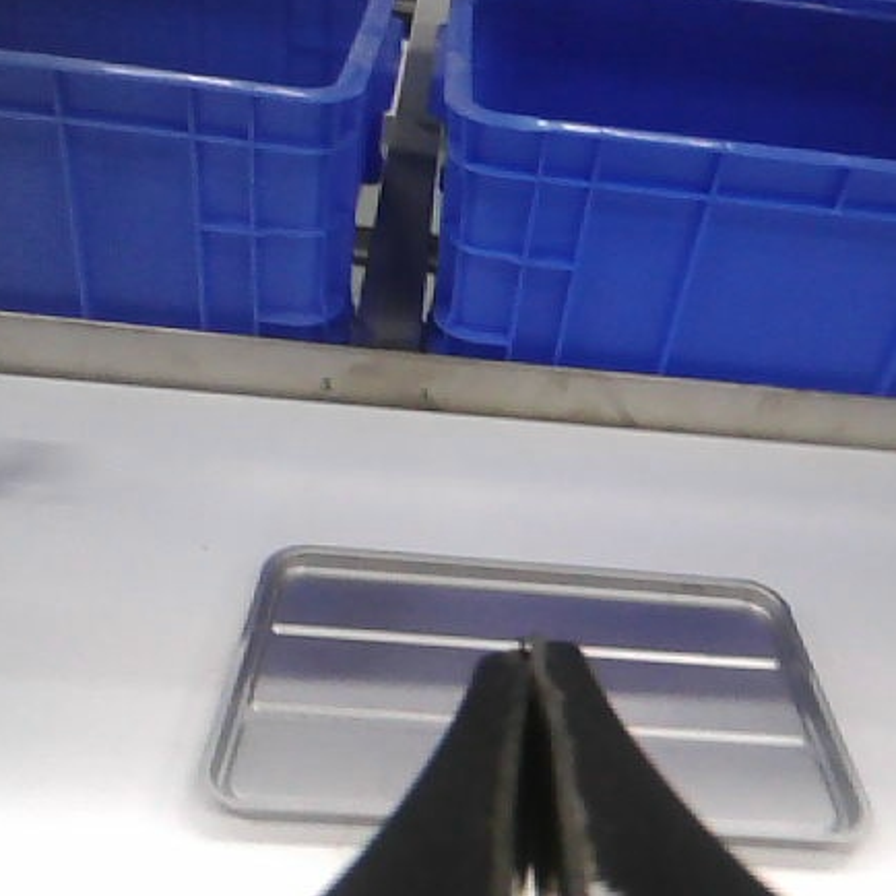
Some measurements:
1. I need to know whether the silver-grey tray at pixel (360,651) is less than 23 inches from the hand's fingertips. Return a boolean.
true
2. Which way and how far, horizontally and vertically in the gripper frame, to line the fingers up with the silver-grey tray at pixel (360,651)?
left by 2.6 inches, down by 6.1 inches
